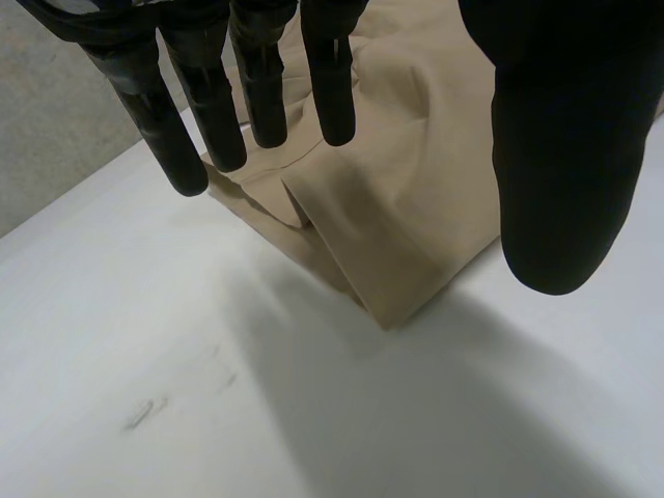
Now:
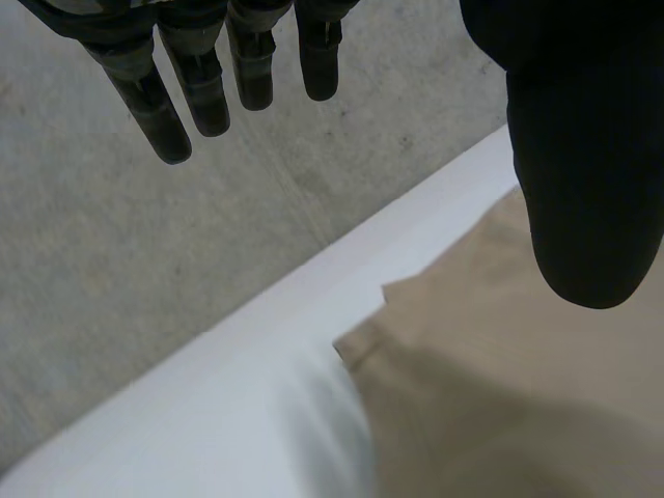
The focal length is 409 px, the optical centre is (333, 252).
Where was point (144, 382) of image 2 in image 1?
[89, 181]
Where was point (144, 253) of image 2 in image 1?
[68, 54]
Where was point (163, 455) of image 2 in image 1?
[124, 208]
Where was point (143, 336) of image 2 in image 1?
[80, 141]
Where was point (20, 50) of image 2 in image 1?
out of view
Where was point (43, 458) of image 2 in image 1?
[5, 243]
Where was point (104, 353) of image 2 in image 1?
[43, 156]
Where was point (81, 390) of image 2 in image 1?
[26, 191]
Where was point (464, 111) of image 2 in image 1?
out of view
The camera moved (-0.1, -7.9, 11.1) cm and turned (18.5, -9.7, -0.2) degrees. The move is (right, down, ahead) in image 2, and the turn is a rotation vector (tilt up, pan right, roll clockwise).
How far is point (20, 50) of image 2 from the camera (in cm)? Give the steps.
In image 1: out of view, so can't triangulate
Estimated depth ≈ 50.0 cm
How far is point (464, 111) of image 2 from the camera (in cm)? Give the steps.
In image 1: out of view, so can't triangulate
Estimated depth ≈ 71.7 cm
